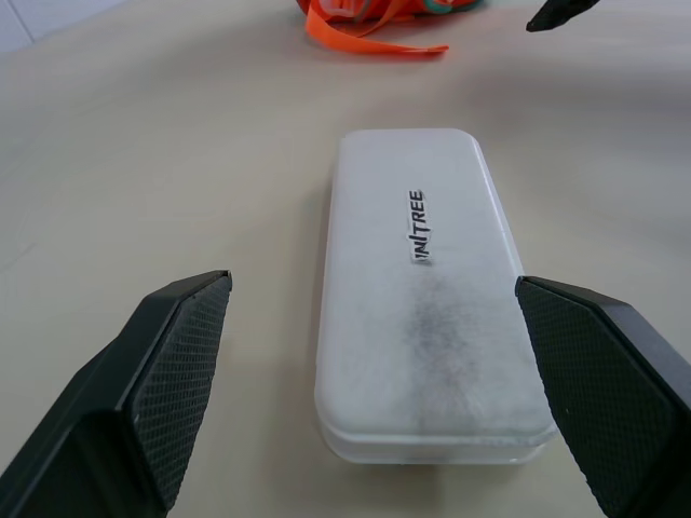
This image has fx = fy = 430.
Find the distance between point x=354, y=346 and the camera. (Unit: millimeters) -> 119 millimeters.
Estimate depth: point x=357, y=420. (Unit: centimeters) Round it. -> 11 centimeters.
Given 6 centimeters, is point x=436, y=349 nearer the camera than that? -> Nope.
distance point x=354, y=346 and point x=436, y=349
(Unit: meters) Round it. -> 0.02 meters.
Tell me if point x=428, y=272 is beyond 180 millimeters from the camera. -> Nope.
